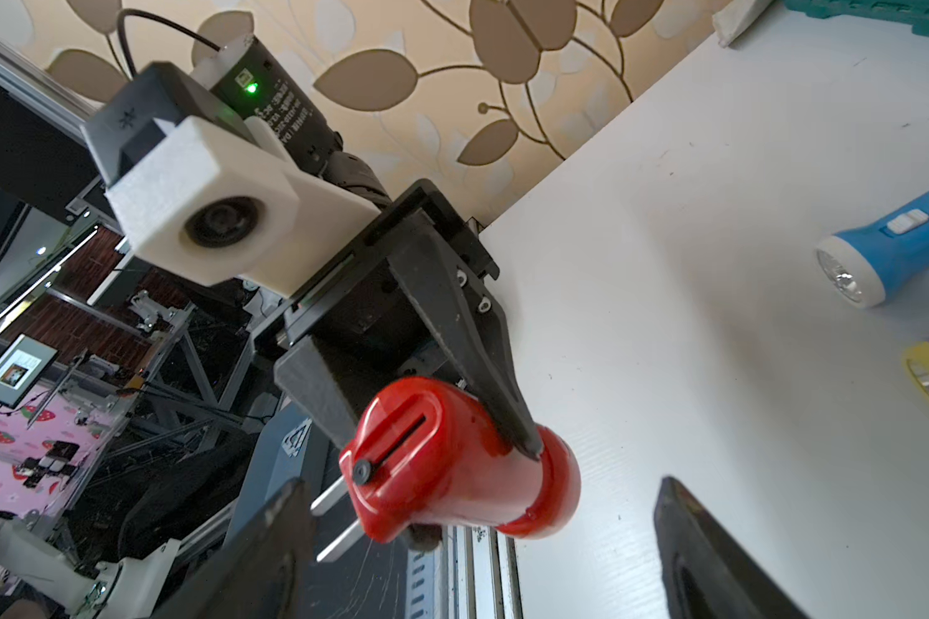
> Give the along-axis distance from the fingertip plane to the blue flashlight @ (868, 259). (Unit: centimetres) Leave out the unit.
17.3
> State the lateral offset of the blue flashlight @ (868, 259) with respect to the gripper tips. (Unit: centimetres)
right: 23.6
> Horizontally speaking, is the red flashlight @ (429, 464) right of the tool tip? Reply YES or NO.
NO
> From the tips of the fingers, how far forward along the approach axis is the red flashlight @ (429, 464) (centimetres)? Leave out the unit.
1.5
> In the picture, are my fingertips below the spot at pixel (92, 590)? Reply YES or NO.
NO
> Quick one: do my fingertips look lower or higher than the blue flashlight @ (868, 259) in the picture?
lower
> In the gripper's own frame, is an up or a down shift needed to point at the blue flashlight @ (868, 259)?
down
